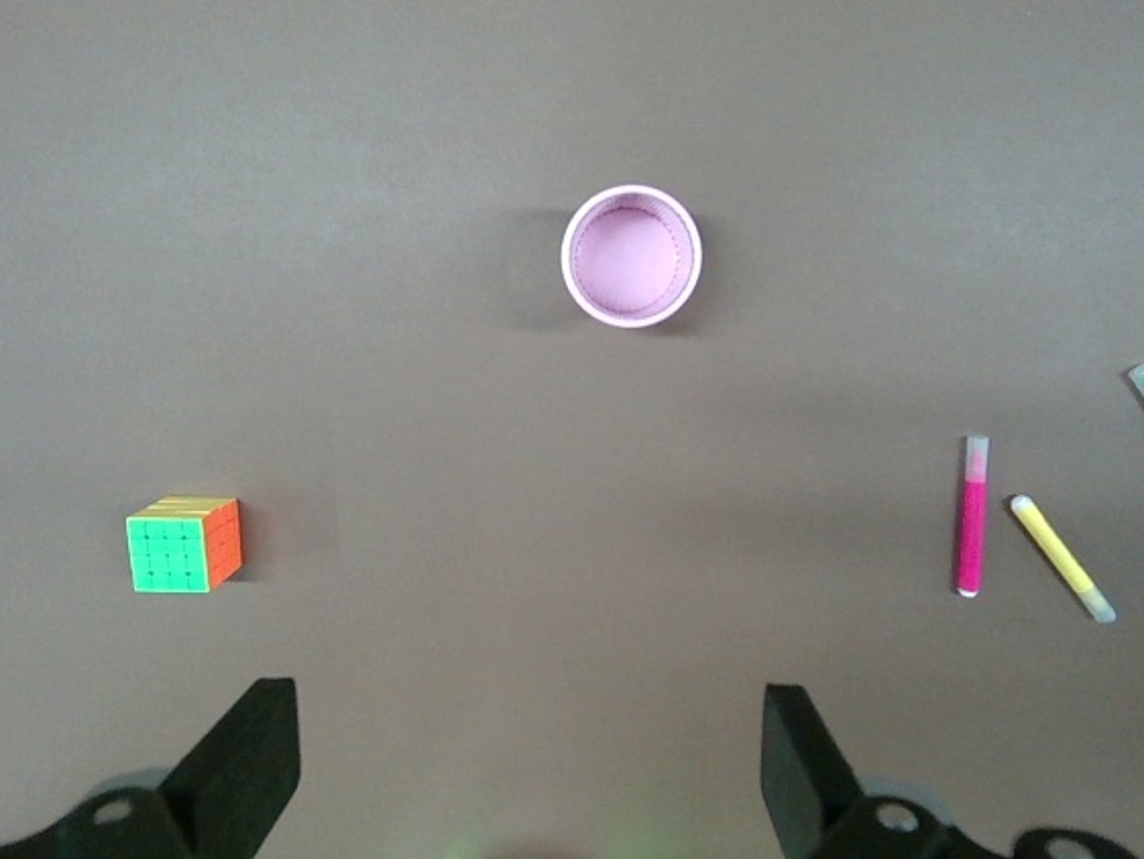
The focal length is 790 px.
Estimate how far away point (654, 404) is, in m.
0.62
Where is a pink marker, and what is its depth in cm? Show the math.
Location: (978, 446)
Edges: (968, 597), (978, 436)
Size in pixels = √((978 − 968)² + (597 − 436)²) = 161 px
True size ≈ 13.1 cm
Distance = focal length × true size / size in pixels = 790 × 13.1 / 161 = 64.3 cm
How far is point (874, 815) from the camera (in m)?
0.11
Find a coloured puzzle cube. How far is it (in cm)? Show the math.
Location: (182, 538)
Edges: (184, 497), (184, 591)
Size in pixels = 591 − 497 = 94 px
True size ≈ 7.5 cm
Distance = focal length × true size / size in pixels = 790 × 7.5 / 94 = 63.0 cm
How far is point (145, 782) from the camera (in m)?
0.70
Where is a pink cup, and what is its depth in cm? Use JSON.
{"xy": [630, 251], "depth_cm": 59.4}
